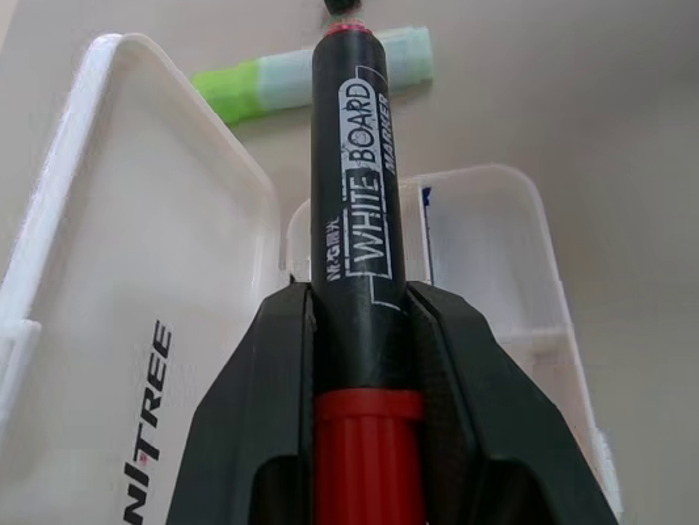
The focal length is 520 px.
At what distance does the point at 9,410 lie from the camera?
0.085 metres

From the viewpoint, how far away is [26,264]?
97 mm

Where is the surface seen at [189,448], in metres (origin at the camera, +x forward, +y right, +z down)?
(0.060, -0.019, 0.022)

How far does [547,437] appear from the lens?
0.062m

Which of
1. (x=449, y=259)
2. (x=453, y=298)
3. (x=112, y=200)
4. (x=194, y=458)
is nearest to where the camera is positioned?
(x=194, y=458)

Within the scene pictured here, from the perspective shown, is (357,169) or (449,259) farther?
(449,259)

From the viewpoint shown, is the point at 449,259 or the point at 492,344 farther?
the point at 449,259

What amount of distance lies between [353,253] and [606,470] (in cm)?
9.9

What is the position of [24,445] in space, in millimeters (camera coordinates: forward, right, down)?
(90, -59, 33)

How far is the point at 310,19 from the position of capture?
29.1cm

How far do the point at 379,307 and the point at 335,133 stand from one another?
0.043 m

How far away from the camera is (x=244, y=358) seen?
70 millimetres

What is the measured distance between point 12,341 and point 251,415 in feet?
0.188

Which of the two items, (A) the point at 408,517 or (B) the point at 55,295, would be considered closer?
(A) the point at 408,517

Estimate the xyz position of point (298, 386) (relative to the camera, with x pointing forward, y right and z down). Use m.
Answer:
(0.065, -0.007, 0.016)

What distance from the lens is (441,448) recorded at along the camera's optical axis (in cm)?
6.9

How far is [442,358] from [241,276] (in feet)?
0.442

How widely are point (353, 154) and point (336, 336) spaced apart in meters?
0.040

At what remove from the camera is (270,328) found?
0.247 feet

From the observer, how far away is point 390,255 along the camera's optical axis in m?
0.096

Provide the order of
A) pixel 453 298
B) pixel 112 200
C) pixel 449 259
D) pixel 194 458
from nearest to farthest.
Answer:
pixel 194 458 < pixel 453 298 < pixel 112 200 < pixel 449 259

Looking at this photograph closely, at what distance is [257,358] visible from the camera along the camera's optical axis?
69mm
